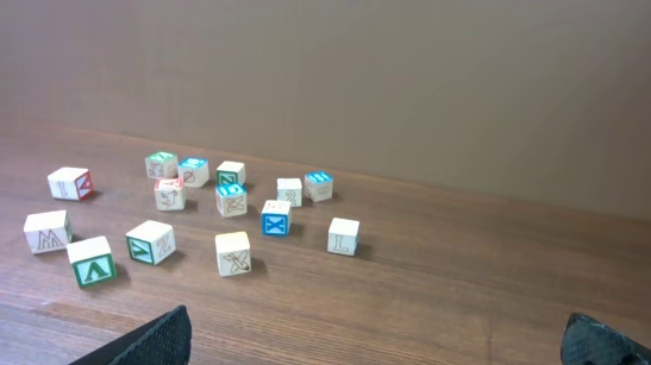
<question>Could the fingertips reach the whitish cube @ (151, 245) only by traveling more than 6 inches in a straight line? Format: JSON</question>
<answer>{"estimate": true}</answer>
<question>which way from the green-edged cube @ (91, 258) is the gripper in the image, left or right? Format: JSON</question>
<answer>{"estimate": "right"}</answer>
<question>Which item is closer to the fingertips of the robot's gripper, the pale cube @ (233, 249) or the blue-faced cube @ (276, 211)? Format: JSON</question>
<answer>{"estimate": "pale cube"}</answer>
